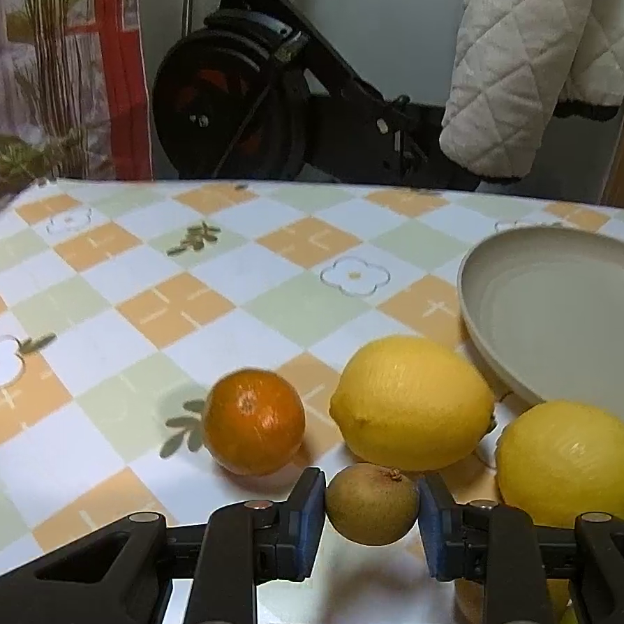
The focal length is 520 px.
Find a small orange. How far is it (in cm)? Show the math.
Location: (253, 416)
Edges: (253, 368), (253, 474)
Span in the image = 474 − 368 = 106 px
Physical span ≈ 4.2 cm
Distance from the camera = focal length × physical span ÷ span in the image = 520 × 4.2 ÷ 106 = 20.6 cm
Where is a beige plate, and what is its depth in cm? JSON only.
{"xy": [572, 315], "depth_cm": 30.9}
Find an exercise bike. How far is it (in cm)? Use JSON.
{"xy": [234, 104], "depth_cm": 107.9}
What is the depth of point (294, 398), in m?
0.21
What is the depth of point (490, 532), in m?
0.10
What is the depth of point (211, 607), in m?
0.07
